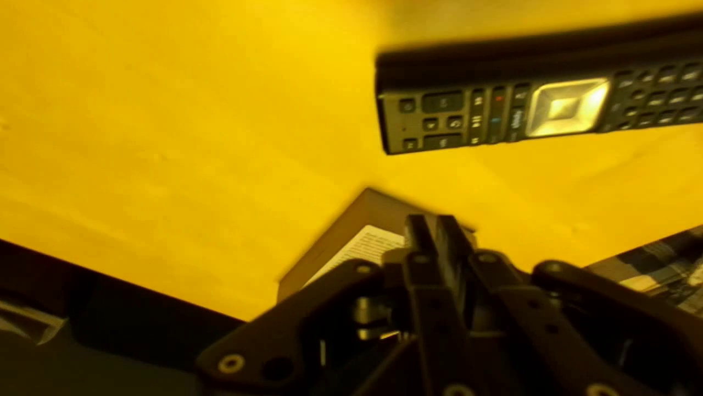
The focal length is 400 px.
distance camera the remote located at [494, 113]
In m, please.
0.203 m.
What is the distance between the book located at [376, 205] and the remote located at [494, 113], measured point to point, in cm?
10.7 cm.
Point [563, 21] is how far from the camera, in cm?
19.2 cm.
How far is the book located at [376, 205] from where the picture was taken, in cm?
28.2 cm.
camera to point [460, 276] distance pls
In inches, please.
5.3 in.
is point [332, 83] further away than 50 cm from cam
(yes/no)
No.
